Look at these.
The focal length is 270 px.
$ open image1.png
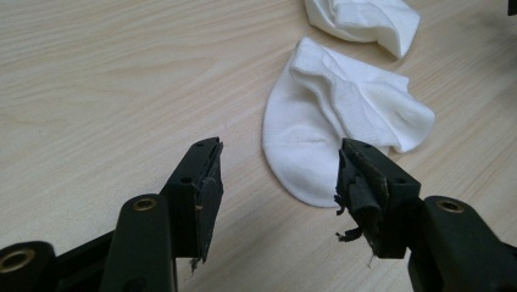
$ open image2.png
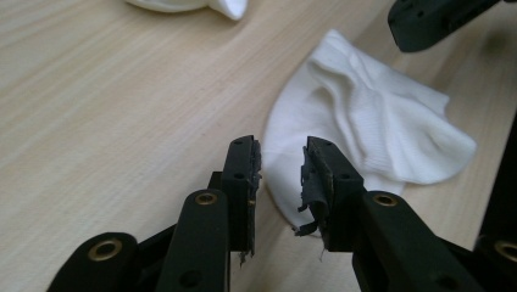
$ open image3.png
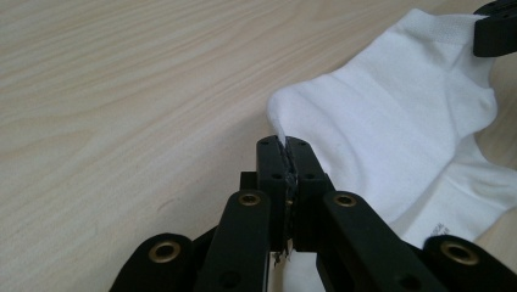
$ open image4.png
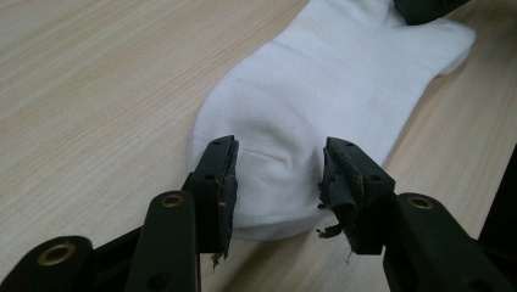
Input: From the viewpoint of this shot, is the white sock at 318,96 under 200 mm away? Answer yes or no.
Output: yes
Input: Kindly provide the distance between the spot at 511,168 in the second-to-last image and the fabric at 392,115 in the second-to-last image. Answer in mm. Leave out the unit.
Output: 107
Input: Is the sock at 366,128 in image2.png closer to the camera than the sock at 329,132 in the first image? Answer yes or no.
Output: yes
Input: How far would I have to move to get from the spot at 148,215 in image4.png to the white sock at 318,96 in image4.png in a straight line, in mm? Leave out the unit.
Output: 90
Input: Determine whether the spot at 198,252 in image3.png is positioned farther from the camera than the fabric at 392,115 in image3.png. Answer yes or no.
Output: no
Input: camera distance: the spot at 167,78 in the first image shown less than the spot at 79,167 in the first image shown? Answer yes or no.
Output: no
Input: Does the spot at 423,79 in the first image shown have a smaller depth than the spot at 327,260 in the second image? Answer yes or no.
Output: no
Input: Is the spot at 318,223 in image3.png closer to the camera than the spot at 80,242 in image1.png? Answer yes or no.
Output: yes
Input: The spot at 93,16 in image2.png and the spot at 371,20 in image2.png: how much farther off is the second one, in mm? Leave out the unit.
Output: 31
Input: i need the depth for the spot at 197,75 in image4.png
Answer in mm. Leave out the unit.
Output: 137
